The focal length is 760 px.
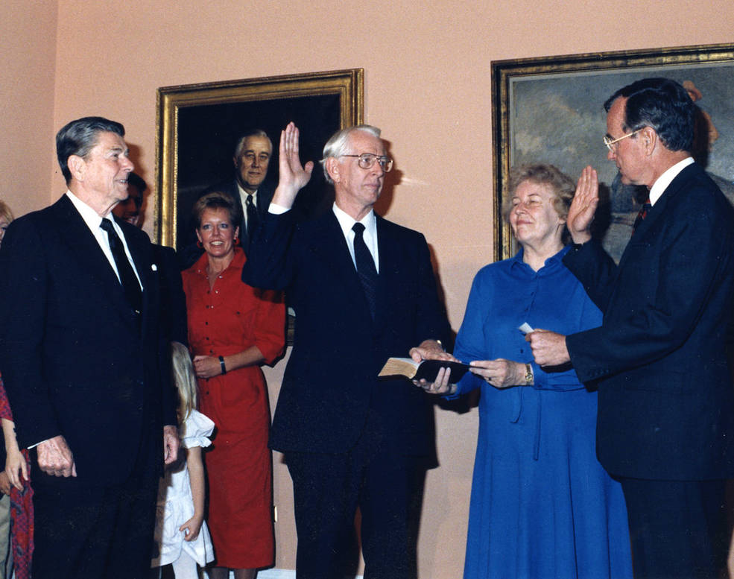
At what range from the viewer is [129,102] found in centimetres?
441

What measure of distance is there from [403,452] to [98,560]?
3.60 feet

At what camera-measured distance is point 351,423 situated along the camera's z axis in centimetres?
276

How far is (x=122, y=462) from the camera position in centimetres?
247

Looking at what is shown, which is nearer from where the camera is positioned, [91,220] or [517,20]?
[91,220]

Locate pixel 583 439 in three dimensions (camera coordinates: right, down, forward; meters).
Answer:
(0.77, 0.53, 2.69)

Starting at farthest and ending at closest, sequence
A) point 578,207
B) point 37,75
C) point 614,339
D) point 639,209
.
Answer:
1. point 37,75
2. point 639,209
3. point 578,207
4. point 614,339

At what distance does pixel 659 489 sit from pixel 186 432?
197 centimetres

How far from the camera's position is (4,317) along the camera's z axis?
239 centimetres

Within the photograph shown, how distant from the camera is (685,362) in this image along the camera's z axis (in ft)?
7.36

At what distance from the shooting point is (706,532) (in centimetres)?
216

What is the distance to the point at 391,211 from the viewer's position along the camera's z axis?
398 centimetres

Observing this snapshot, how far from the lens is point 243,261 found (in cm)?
390

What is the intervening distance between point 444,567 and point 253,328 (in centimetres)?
152

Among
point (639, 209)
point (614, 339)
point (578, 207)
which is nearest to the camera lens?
point (614, 339)

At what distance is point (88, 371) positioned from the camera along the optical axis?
2455mm

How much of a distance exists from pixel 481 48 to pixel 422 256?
4.55 ft

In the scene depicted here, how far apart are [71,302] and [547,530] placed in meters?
1.77

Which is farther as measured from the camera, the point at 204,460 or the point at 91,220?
the point at 204,460

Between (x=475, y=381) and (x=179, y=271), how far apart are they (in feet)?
5.71

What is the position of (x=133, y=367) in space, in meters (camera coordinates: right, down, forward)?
(-0.78, 0.26, 2.56)

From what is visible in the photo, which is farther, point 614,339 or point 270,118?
point 270,118

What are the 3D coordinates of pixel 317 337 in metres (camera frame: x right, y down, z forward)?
(-0.19, 0.18, 2.88)
